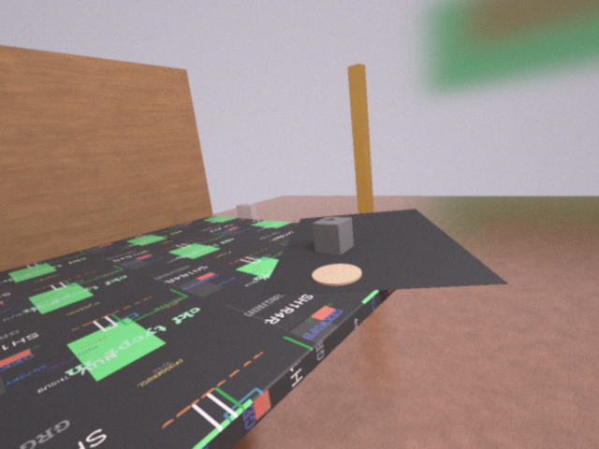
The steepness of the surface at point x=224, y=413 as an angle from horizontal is 0°.
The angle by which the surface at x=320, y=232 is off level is 90°.
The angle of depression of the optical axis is 13°.
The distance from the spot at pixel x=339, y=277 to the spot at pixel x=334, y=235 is 5 in.
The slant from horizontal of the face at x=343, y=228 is 89°.
